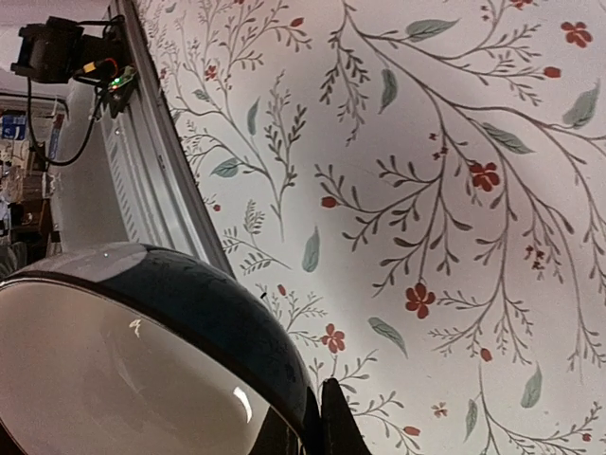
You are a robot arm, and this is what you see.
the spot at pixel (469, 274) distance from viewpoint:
5.8 inches.
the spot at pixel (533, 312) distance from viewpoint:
5.0 inches.
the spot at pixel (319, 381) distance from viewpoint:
8.0 inches.
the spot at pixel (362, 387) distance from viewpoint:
7.3 inches.
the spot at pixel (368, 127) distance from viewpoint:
6.9 inches.
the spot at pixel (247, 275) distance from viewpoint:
9.3 inches.
